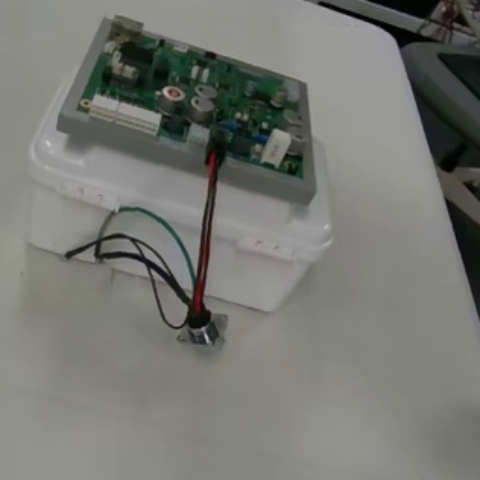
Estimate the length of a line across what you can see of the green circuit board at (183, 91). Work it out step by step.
Actual span ≈ 18.3 cm
Edge pixels: (94, 65), (309, 130)
Apparent span = √((309 - 94)² + (130 - 65)²) = 225 px
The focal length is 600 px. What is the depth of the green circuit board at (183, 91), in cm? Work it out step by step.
Depth = focal length · actual span / apparent span = 600 · 18.3 / 225 = 48.8 cm
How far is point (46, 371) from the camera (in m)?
0.46
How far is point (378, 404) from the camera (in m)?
0.53
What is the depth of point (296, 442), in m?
0.48
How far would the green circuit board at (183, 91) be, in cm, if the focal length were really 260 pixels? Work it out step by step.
Depth = focal length · actual span / apparent span = 260 · 18.3 / 225 = 21.1 cm
